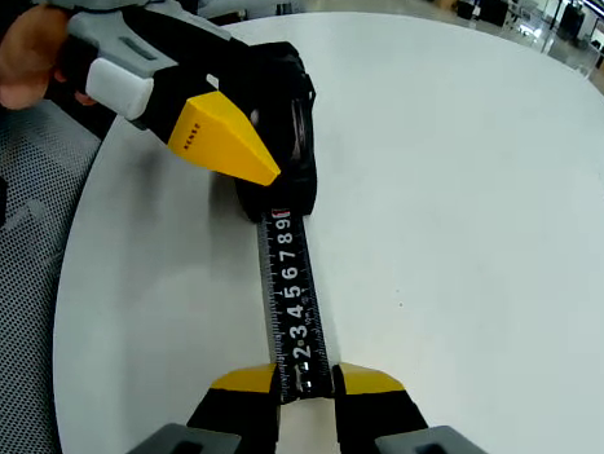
**Question:** How far into the scene is the white table near (x=497, y=243), counting from the camera in centimeters? Round it. Leave out the unit.
**Answer:** 15

**Question:** the depth at the surface at (x=471, y=395) in centimeters? Round it. Leave out the unit.
**Answer:** 11

**Question:** The pale numbered metal blade near (x=286, y=287) is how far from the camera in centimeters? Round it. Leave out the unit.
**Answer:** 13

**Question:** The surface at (x=452, y=73) is how far from the camera in centimeters? Round it. Leave out the unit.
**Answer:** 26

**Question:** Depth difference? the surface at (x=183, y=325) vs. the surface at (x=225, y=441). Give it in centimeters. Round it. Leave out the unit.
**Answer:** 8

**Question:** Calculate the distance from the surface at (x=225, y=441) to the pale numbered metal blade near (x=286, y=287). Give it in centimeters. Round it. Leave out the unit.
**Answer:** 8

**Question:** what's the real distance the surface at (x=452, y=73) to the white table near (x=497, y=243)
Give it in centimeters. Round it. Leave out the unit.
**Answer:** 24

